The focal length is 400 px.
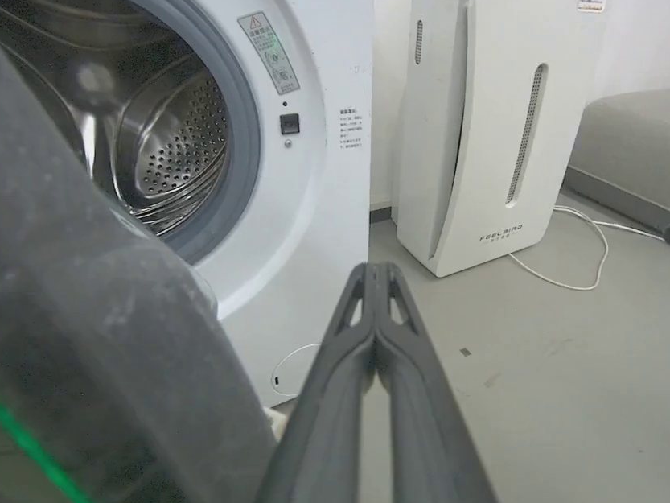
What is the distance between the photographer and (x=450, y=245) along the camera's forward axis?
0.93 metres

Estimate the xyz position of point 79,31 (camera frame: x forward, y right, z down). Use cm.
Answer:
(63.6, -39.3, -33.8)

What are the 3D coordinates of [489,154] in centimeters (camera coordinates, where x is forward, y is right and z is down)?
(80.4, 32.6, -20.6)

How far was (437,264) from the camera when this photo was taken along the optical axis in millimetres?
961

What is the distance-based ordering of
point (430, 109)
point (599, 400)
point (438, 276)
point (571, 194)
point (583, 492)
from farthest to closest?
point (571, 194), point (438, 276), point (430, 109), point (599, 400), point (583, 492)

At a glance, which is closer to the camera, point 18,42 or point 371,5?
point 371,5

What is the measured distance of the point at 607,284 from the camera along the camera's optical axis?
946 mm

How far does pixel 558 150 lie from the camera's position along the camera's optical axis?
0.89 metres

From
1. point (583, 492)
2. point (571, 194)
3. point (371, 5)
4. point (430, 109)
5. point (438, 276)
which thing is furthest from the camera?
point (571, 194)

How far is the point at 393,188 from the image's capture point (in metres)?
1.17

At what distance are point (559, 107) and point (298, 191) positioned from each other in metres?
0.66

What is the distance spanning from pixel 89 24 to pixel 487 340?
35.71 inches

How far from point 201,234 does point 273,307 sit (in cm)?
14.4

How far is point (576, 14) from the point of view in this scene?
700 mm

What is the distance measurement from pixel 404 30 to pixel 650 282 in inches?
35.98

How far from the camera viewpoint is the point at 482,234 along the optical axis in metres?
0.95

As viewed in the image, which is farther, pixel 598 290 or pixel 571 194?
pixel 571 194

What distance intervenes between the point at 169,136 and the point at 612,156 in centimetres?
133.9

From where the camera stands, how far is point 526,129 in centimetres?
82.1

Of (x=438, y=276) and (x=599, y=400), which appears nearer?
(x=599, y=400)

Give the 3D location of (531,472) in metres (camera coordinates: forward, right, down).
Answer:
(0.584, 0.307, 0.351)

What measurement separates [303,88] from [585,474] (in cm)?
70.1

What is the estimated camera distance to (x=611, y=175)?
4.104 feet
